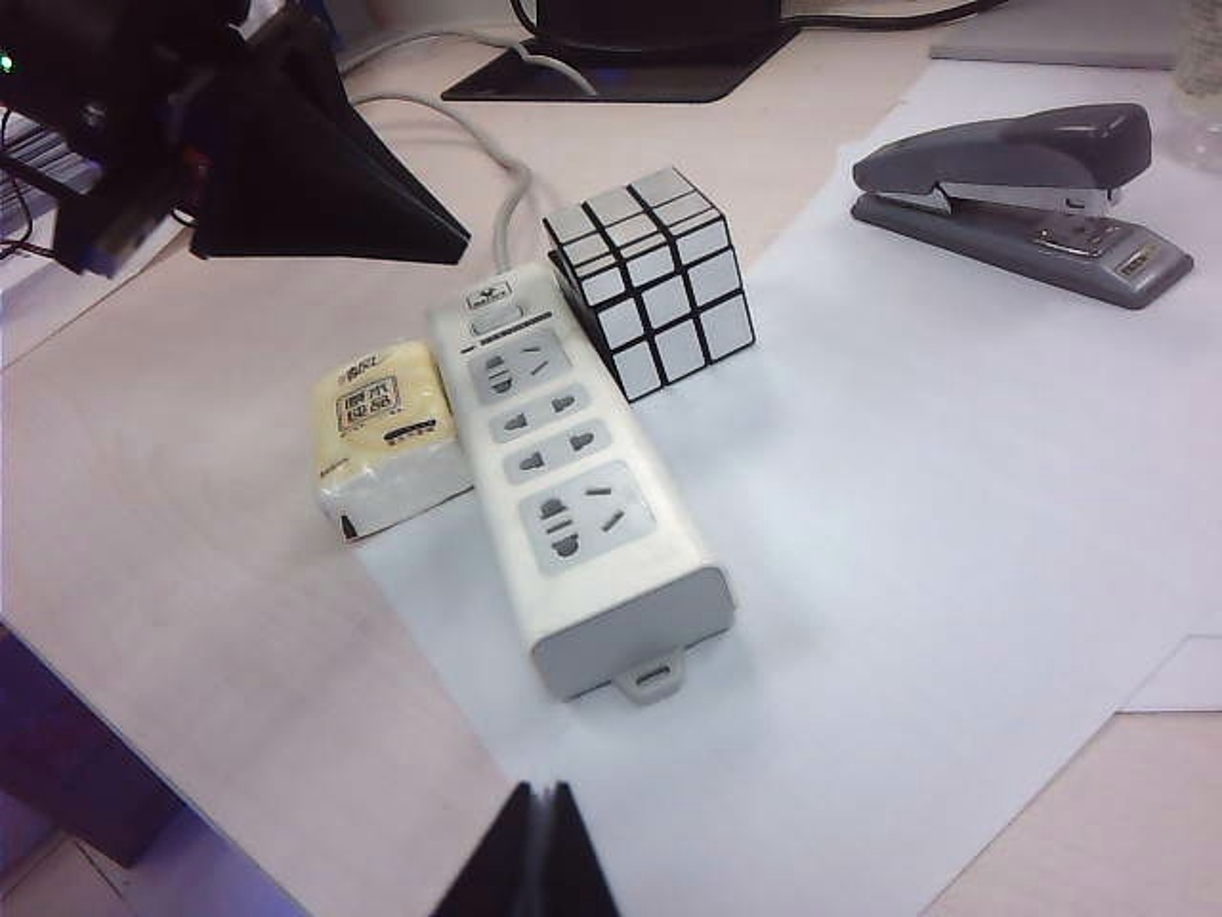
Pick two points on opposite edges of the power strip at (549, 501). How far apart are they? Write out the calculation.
True size ≈ 5.3 cm
Edge pixels: (491, 531), (652, 450)
Size in pixels = √((652 - 491)² + (531 - 450)²) = 180 px
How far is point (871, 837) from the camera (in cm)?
19.5
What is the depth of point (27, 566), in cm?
36.4
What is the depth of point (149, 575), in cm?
33.6
